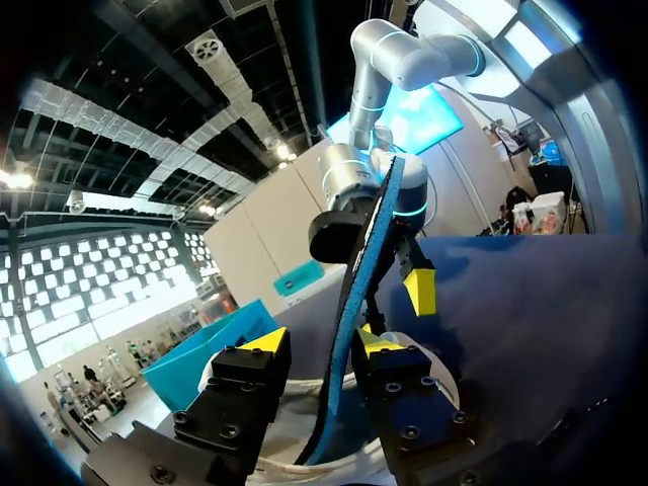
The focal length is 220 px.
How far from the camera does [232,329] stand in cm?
43.5

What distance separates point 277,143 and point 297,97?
1.836m

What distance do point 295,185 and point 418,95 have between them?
5.105ft

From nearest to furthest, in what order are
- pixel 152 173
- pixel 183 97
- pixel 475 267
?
pixel 475 267
pixel 183 97
pixel 152 173

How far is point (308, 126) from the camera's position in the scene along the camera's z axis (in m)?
6.643

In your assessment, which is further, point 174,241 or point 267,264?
point 174,241

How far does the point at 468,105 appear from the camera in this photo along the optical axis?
1.886m

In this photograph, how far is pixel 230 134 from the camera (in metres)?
5.609

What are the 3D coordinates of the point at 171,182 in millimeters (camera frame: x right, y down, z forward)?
(-5282, -2295, 5901)

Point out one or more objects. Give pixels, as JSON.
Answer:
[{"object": "insole", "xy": [359, 274]}]

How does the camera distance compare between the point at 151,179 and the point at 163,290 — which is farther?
the point at 163,290

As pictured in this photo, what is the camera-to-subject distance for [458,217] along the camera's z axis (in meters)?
2.100

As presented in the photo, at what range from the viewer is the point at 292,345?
516 millimetres

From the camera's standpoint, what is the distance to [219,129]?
4.889 metres

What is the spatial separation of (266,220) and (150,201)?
633.1 cm

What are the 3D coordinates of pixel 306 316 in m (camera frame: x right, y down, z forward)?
(-0.056, 0.238, 0.719)

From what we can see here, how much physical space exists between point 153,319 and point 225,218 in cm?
571.9

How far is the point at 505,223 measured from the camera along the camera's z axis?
1.735m
